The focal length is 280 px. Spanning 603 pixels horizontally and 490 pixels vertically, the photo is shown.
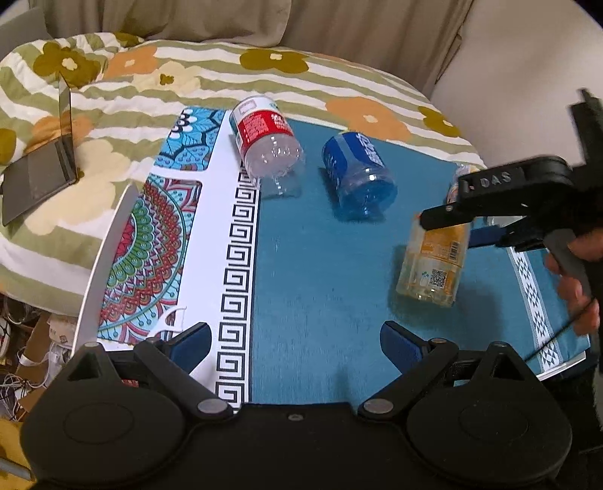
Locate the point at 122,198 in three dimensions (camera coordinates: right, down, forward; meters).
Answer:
(-0.152, -0.054, 0.208)

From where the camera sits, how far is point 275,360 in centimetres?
21.3

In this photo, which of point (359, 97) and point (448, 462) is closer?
point (448, 462)

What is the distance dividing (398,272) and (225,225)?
0.604ft

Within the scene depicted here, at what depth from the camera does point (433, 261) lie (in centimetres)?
21.9

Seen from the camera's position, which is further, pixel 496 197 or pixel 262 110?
pixel 262 110

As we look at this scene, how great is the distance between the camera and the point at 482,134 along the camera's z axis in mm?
963

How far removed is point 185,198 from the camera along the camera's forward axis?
0.889ft

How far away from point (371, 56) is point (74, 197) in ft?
4.789

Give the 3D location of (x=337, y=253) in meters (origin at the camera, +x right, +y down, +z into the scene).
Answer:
(0.042, -0.008, 0.280)

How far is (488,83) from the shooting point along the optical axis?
2.775 feet

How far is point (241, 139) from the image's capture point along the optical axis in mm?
278

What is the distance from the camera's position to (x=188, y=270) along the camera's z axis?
0.234 meters

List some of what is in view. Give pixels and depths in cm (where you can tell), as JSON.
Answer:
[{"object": "red label", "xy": [257, 126], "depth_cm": 27.0}, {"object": "flowered striped quilt", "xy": [234, 68], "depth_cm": 80.7}, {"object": "grey open laptop", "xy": [42, 173]}, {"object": "teal patterned tablecloth", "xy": [320, 271], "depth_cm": 26.5}, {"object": "blue label", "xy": [362, 150], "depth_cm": 27.8}, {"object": "yellow-orange label", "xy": [433, 264], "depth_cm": 21.9}]

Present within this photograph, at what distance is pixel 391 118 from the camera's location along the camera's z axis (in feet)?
2.742

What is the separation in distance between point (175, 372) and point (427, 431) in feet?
0.231

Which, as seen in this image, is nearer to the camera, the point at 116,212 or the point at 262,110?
the point at 116,212

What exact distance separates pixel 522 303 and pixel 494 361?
1.185 ft
